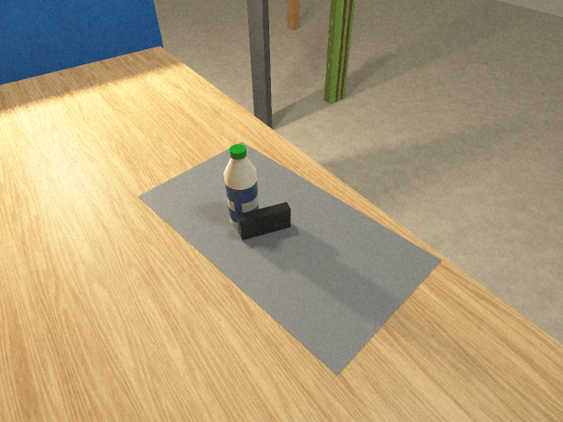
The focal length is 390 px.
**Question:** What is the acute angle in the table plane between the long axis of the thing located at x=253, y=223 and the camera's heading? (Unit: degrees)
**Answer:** 70°

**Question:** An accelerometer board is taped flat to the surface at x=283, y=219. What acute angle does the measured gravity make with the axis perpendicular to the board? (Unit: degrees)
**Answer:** 90°

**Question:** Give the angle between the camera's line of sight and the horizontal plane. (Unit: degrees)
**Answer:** 43°

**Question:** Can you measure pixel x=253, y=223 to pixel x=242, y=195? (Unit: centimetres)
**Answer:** 5.9 centimetres

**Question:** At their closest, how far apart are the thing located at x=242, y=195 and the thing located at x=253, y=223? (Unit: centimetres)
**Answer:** 0.6 centimetres

